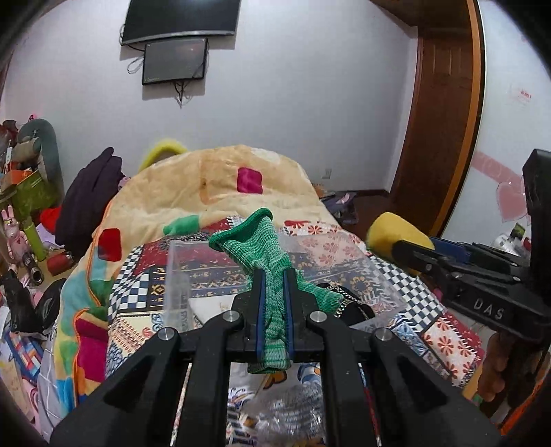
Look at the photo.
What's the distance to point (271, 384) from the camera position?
7 inches.

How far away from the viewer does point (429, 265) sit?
4 inches.

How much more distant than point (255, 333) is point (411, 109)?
60 inches.

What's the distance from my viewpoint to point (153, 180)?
23 inches.

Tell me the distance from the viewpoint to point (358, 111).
61 inches.

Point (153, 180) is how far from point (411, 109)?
89 inches.

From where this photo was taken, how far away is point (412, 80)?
57 inches.

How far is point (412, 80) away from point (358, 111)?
33 inches.

